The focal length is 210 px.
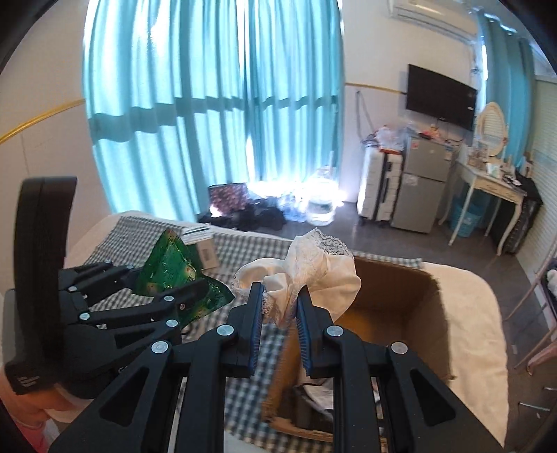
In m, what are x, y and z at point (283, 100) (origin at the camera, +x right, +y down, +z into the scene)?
(0.052, -1.230, 1.722)

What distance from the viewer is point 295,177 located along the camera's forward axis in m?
2.110

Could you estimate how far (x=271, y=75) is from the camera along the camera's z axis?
1.601 m

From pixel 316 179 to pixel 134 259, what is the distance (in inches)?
52.40

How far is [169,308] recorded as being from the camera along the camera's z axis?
108mm

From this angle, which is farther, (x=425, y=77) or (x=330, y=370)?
(x=425, y=77)

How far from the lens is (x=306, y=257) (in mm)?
127

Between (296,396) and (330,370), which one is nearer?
(330,370)

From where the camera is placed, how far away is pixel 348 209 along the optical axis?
185.8 centimetres

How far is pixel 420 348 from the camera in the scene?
25.4 cm

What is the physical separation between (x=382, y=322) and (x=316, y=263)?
341mm

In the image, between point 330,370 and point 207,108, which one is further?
point 207,108

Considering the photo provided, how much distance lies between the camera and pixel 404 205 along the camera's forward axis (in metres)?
1.446

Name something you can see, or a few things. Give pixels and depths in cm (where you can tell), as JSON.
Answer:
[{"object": "white lace cloth", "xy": [313, 268]}, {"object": "open cardboard box", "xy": [411, 300], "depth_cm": 32.8}]

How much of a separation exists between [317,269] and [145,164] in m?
1.170

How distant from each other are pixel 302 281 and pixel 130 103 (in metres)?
1.173

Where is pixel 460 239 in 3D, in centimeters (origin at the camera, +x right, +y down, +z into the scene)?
(166.6, 4.7, 144.3)

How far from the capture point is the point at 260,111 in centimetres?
182.7
